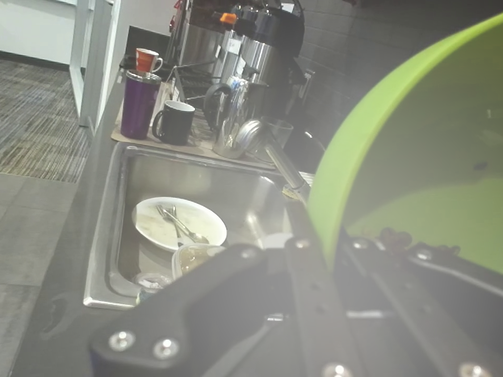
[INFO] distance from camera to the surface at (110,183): 28.4 inches.
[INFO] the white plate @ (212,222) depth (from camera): 36.0 inches.
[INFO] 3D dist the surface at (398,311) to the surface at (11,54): 227.6 inches.
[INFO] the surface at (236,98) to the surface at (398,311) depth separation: 35.6 inches.
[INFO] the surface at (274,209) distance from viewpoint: 38.1 inches.
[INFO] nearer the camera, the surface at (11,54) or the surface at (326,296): The surface at (326,296).
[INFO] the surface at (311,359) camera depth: 2.8 inches.
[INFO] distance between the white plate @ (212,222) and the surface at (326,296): 32.6 inches.
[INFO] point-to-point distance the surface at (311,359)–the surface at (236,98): 37.8 inches.
